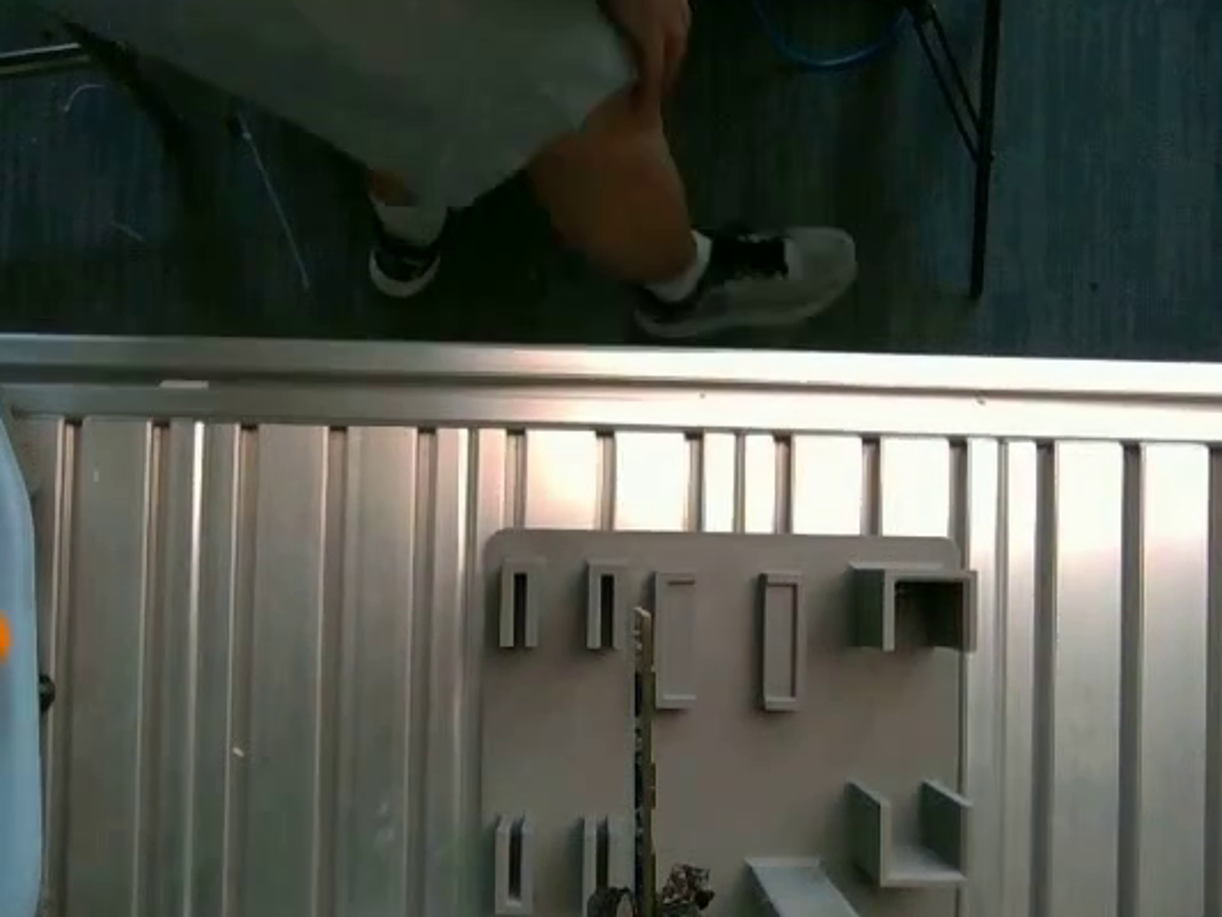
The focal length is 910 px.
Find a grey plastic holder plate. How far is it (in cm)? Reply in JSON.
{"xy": [787, 709], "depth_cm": 38.3}
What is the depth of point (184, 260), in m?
1.203
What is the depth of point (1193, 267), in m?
1.223
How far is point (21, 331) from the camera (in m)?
1.200
